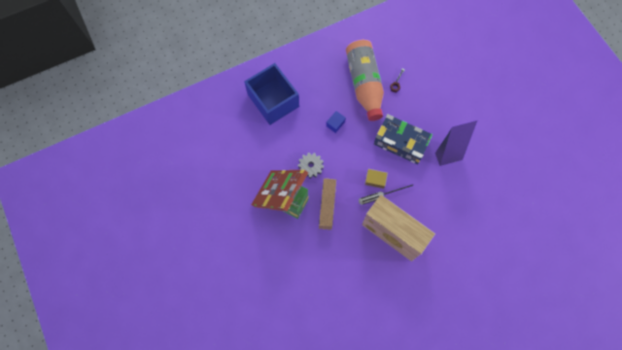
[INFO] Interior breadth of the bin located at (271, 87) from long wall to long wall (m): 0.063 meters
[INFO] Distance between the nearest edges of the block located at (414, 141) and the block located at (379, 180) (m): 0.048 meters
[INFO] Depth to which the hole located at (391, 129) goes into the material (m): 0.004 meters
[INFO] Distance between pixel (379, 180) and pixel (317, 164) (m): 0.123 meters
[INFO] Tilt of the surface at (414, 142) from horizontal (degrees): 0°
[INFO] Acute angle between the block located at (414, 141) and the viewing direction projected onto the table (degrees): 63°
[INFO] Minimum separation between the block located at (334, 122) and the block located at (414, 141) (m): 0.070 meters
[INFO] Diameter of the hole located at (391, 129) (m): 0.028 meters
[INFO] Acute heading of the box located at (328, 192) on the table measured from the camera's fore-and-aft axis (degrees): 6°
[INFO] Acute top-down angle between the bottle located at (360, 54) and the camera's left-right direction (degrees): 80°
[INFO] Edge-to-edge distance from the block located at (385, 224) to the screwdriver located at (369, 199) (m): 0.010 meters
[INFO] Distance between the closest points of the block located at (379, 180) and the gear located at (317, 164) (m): 0.084 meters
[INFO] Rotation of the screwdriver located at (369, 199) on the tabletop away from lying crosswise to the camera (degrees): 18°
